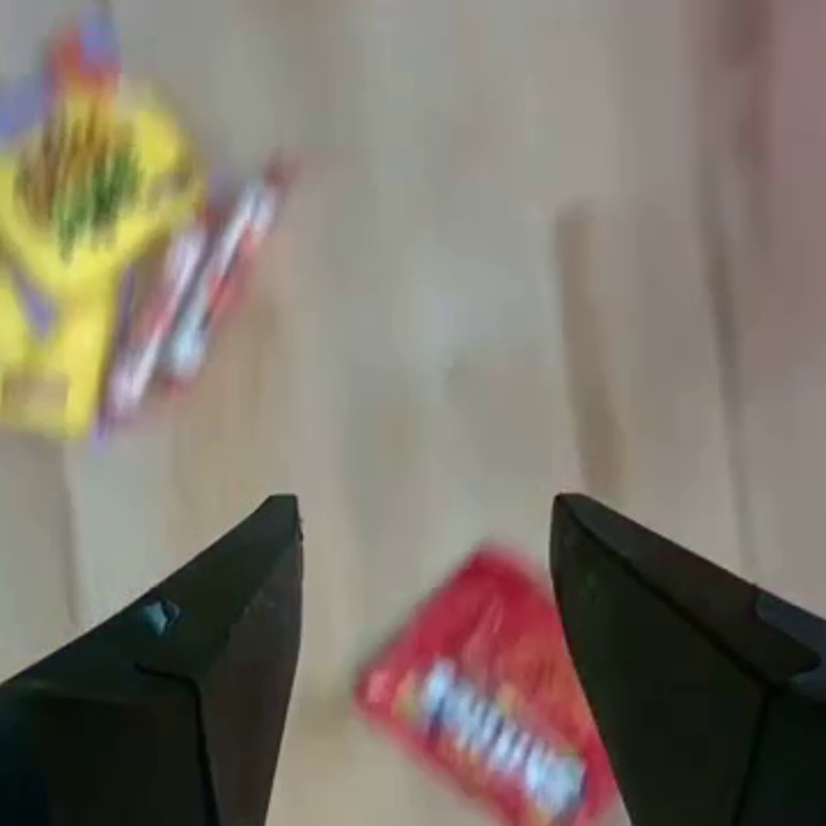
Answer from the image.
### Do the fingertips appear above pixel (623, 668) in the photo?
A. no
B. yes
B

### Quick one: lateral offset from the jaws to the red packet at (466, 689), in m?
0.018 m right.

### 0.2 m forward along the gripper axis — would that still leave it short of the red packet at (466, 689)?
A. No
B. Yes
A

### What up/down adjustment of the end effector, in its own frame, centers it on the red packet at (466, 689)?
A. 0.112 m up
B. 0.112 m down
B

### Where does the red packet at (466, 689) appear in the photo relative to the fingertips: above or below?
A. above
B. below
B

